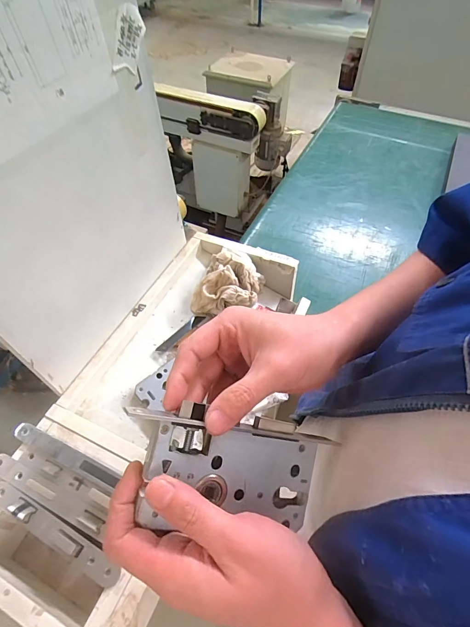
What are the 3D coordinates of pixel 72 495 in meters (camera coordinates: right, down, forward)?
(-0.180, 0.201, 0.384)

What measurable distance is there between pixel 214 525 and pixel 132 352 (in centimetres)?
37.1

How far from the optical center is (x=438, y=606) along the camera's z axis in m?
0.16

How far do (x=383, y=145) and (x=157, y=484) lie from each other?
1.53 m

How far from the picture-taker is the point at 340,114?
1524 millimetres

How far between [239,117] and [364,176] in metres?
0.66

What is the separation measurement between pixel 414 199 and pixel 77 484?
48.15 inches

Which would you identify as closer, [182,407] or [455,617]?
[455,617]

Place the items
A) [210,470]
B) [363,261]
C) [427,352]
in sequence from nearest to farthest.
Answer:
[427,352], [210,470], [363,261]

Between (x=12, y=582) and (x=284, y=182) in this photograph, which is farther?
(x=284, y=182)

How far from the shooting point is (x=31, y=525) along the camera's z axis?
14.39 inches

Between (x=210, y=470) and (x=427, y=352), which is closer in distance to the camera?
(x=427, y=352)

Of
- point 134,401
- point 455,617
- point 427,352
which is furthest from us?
point 134,401

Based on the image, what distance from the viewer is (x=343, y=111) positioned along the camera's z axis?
1542 mm

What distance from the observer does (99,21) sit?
13.25 inches

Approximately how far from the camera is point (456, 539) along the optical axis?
0.16m

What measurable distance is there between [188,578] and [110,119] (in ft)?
1.40

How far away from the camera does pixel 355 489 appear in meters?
0.26

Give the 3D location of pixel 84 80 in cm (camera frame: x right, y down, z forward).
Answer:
(-14.9, -23.1, 34.3)

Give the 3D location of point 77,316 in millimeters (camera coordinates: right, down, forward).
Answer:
(-204, 3, 447)

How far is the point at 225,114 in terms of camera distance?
153.6cm

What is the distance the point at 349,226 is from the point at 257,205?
126.1cm

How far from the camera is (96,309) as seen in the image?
0.48 meters
